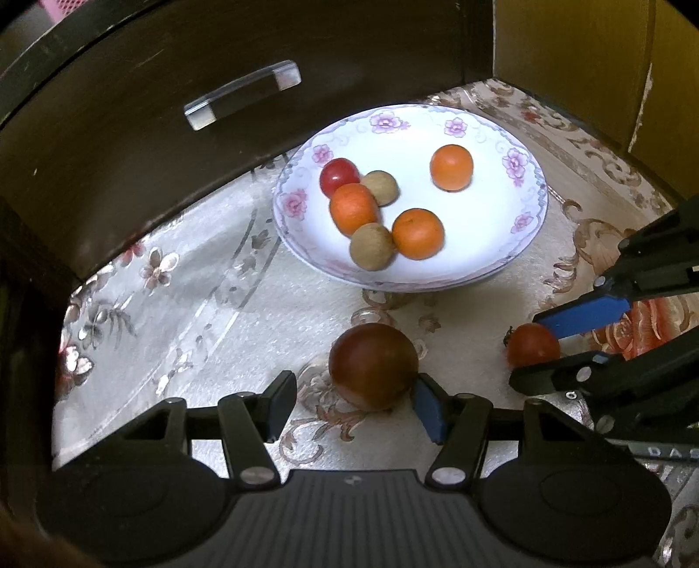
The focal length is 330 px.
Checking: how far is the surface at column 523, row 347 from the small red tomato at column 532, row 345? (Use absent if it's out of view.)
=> ~5mm
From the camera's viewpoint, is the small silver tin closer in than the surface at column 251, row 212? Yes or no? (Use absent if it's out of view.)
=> absent
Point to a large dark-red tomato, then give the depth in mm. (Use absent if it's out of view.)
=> column 372, row 365, 138mm
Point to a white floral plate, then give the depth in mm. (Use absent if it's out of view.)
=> column 520, row 245, 153mm
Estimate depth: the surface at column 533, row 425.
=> ~77mm
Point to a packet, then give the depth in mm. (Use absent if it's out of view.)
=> absent
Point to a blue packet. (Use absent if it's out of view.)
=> absent
